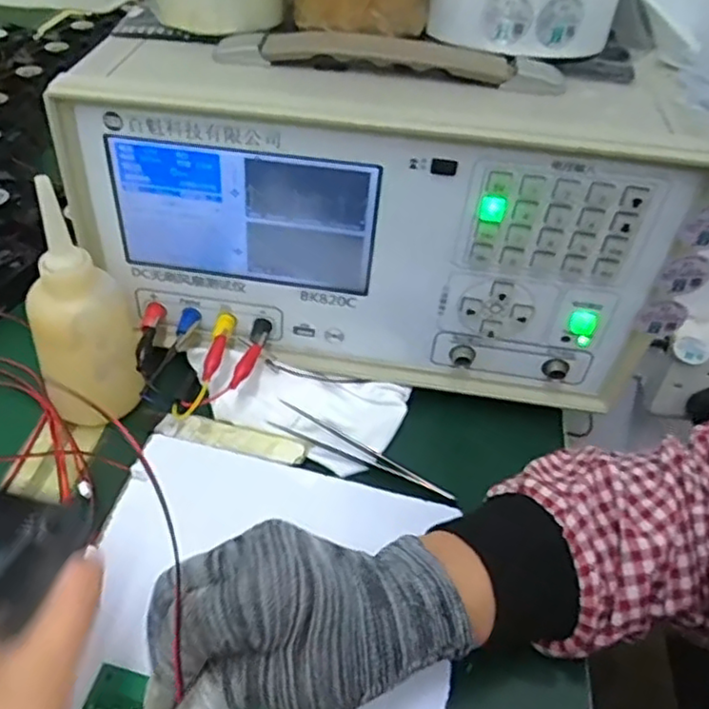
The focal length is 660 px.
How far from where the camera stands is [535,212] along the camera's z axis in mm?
364

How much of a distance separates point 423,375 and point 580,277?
12.0cm

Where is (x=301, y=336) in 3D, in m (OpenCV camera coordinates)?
(-0.037, -0.013, 0.448)

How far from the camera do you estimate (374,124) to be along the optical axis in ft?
1.081

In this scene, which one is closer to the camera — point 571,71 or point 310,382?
point 571,71

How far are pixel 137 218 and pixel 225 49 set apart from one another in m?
0.112

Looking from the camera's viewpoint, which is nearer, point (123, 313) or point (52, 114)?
point (52, 114)

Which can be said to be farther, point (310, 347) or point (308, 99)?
point (310, 347)

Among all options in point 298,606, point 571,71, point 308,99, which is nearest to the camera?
point 298,606

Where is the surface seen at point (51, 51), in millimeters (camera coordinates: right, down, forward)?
(-384, -384, 806)

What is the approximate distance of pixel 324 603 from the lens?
0.861 feet

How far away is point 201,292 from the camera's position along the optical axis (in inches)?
17.01

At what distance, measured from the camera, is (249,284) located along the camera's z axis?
1.386ft

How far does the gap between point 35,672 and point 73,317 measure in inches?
8.53

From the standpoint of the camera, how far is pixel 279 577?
25.7cm

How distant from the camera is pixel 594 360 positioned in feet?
1.406

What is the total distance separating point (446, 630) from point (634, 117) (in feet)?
0.883

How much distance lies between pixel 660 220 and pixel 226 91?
0.781 ft

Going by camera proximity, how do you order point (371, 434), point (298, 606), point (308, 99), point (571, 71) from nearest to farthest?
1. point (298, 606)
2. point (308, 99)
3. point (571, 71)
4. point (371, 434)

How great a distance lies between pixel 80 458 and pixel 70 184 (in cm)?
16.5

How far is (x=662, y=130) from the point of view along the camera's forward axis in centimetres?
33.9

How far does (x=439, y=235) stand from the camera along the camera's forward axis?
1.708 feet

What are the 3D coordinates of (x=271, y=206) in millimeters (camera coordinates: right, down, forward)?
(-49, -87, 382)
